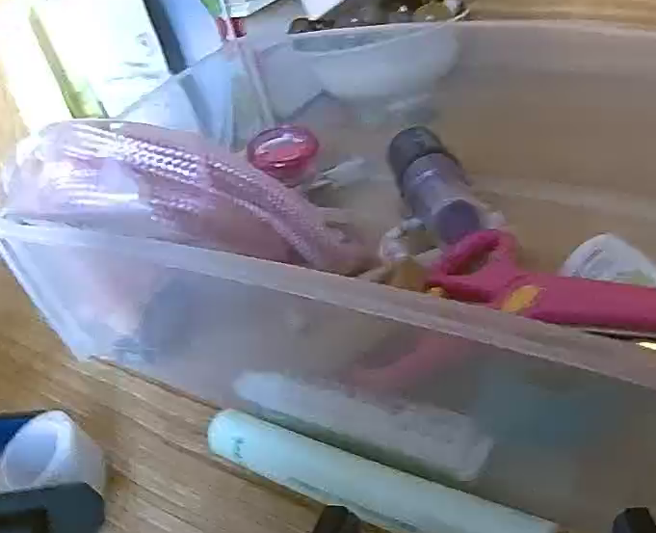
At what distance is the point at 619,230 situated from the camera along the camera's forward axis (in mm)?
209

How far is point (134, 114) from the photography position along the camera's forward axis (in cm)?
25.8

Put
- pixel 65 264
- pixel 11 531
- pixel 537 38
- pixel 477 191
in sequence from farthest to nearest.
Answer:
pixel 477 191
pixel 537 38
pixel 65 264
pixel 11 531

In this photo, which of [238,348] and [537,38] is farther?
[537,38]

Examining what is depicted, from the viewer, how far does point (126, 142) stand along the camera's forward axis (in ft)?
0.485

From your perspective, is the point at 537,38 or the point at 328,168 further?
the point at 328,168

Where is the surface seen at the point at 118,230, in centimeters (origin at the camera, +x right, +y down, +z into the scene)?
(-5.4, -1.1, 14.6)

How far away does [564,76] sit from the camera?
20.9 centimetres

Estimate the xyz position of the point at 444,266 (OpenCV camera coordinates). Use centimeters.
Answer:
(3.6, 0.0, 18.2)

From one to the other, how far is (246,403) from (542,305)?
0.337 ft

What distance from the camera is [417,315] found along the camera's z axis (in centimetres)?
9.7

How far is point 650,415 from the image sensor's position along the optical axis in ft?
0.271

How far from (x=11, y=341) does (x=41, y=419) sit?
0.428 ft

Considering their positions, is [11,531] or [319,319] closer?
[319,319]

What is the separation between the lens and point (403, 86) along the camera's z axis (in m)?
0.258

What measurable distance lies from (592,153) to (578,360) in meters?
0.167

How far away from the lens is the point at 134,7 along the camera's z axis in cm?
30.4

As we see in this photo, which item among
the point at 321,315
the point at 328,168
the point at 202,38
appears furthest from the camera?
the point at 202,38

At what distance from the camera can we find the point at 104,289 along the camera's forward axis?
18.2cm

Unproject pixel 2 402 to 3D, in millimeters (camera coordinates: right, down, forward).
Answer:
(-164, 56, 258)

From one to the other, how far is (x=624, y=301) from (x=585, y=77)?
0.139m

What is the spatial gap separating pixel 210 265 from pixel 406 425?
5.9 cm

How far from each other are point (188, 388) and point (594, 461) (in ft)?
0.487
